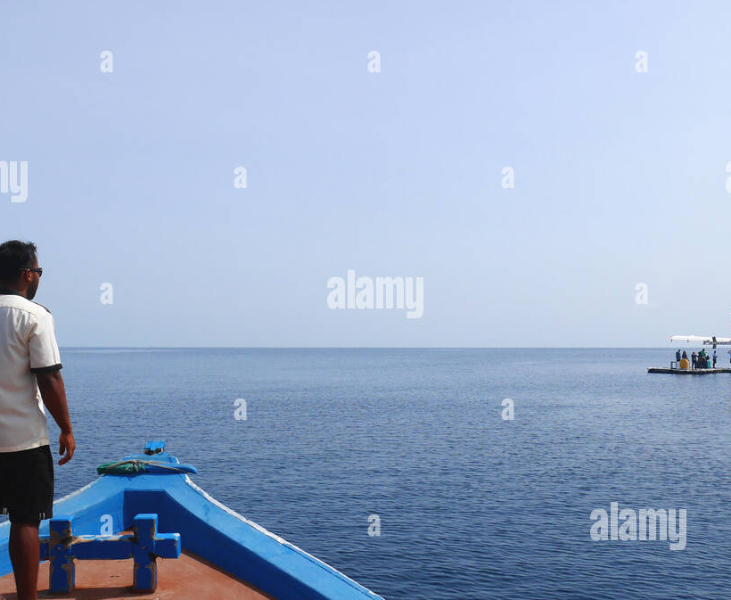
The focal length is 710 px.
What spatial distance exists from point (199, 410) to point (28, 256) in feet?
199

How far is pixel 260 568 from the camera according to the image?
5.78 metres

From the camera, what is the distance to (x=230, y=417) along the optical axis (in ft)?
183

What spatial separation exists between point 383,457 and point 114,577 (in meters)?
29.7

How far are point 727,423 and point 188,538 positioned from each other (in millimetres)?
53128

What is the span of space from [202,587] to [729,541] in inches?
732

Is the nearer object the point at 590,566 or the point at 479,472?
the point at 590,566

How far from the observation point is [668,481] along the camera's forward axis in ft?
94.4

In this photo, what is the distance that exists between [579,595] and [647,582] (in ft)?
6.94

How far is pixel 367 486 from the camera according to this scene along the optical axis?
27.7 meters

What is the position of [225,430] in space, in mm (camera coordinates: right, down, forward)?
(-9245, 8706, 47118)

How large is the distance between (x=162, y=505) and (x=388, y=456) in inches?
1125

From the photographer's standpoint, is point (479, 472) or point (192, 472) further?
point (479, 472)

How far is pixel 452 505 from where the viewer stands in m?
24.1

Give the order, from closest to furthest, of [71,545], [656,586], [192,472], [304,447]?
[71,545], [192,472], [656,586], [304,447]

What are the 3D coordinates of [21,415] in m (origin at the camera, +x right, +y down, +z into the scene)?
(-2.13, 0.72, 4.42)

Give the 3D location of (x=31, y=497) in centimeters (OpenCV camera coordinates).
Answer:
(-211, 126, 449)

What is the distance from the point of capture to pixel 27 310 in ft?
14.4

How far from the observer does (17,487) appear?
4460 mm

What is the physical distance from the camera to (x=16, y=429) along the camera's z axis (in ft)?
14.5

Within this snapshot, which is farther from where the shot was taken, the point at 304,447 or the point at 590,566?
the point at 304,447

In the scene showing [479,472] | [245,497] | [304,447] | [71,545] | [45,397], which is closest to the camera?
[45,397]

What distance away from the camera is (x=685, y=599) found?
49.0 ft
